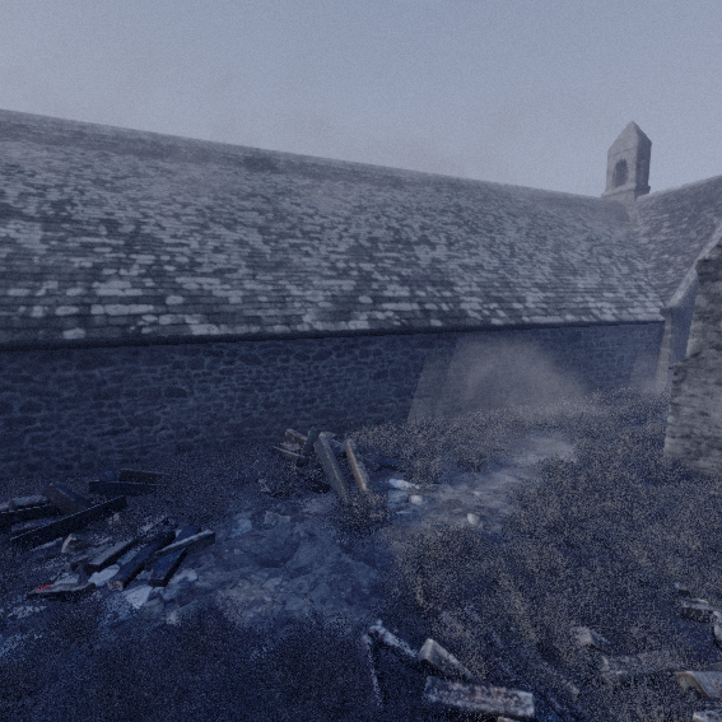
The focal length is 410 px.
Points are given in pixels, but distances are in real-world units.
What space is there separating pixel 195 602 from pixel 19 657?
151 cm

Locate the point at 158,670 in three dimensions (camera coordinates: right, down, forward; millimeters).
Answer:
(-1679, 2576, 3348)

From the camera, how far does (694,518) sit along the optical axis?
5.52 m

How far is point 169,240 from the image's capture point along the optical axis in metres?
10.2

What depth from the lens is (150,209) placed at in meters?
10.9

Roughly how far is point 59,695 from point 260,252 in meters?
9.44

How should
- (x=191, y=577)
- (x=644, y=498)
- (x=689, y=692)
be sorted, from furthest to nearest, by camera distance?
(x=644, y=498)
(x=191, y=577)
(x=689, y=692)

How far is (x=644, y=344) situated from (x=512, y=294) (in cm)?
595

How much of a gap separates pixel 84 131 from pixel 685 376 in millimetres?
16804

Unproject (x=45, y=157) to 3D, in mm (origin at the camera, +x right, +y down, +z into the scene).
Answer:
(-8465, -5454, 11260)

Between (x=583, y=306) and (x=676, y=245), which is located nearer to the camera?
(x=583, y=306)

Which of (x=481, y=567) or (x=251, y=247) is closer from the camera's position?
(x=481, y=567)

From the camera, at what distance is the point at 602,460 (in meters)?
8.02

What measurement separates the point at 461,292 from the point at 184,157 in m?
9.91

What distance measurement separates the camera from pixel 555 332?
12.7 metres

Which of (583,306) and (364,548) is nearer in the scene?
(364,548)

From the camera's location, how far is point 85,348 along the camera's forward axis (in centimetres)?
775

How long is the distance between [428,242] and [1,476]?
12.3 metres

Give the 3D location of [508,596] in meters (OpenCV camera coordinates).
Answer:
(1.60, 2.55, 4.30)

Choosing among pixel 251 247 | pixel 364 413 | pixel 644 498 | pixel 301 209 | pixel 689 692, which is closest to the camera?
pixel 689 692

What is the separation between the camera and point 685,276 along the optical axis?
15.3m

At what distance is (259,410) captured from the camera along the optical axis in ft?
30.1

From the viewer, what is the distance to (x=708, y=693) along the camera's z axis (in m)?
2.89
